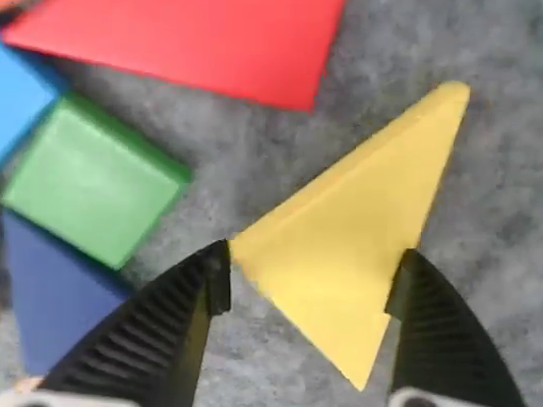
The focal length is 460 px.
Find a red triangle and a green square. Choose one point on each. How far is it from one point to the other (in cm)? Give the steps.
Red triangle: at (234, 17), depth: about 9.4 cm
Green square: at (92, 182), depth: about 11.2 cm
Gap in the image plane: about 4.9 cm
Depth gap = 11.2 - 9.4 = 1.8 cm
Total distance = sqrt(gap in the image plane^2 + depth gap^2) = sqrt(4.9^2 + 1.8^2) = 5.2 cm
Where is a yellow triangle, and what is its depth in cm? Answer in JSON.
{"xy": [322, 254], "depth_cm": 11.3}
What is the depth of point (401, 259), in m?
0.116
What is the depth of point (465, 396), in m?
0.076
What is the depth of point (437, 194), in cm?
11.9
